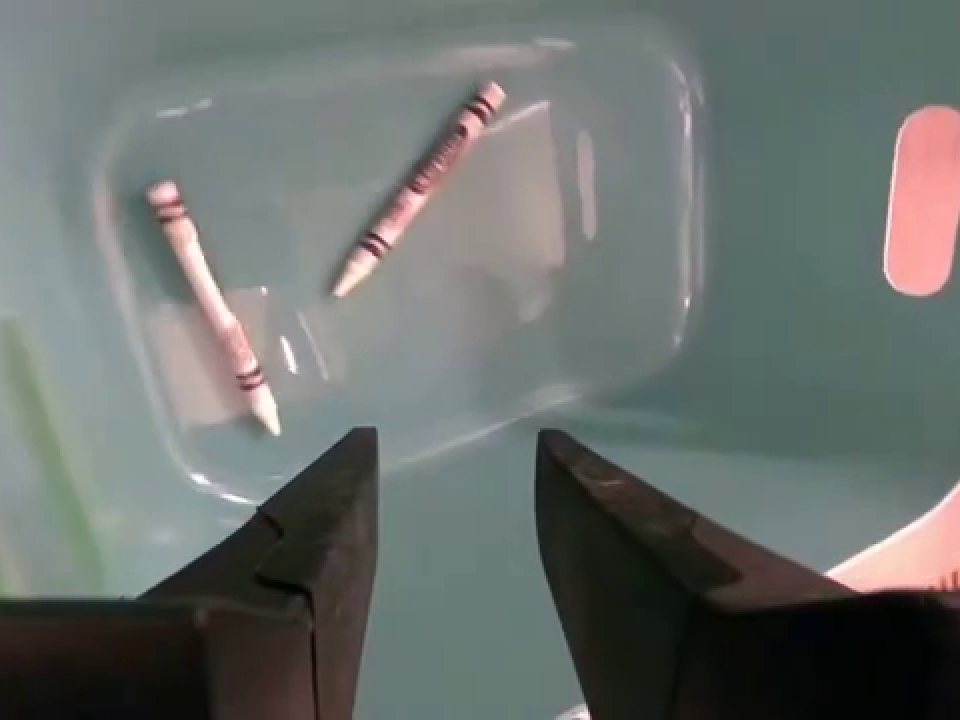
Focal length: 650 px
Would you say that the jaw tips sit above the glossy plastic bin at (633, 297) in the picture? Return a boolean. False.
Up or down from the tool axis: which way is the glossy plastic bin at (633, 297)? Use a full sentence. In the end effector's frame, the vertical direction toward the glossy plastic bin at (633, 297) is down.
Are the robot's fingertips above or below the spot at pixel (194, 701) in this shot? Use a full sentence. In the shot, the robot's fingertips are above the spot at pixel (194, 701).
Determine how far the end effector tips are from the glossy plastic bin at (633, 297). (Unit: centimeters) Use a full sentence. The gap between the jaw tips and the glossy plastic bin at (633, 297) is about 20.3 centimeters.
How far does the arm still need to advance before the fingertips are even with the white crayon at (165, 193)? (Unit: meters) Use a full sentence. The approach depth from the fingertips to the white crayon at (165, 193) is about 0.110 meters.
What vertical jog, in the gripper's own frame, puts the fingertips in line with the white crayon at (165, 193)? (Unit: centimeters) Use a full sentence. In gripper coordinates, the vertical correction needed to align with the white crayon at (165, 193) is 3.2 centimeters up.
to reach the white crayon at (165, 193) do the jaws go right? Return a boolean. False
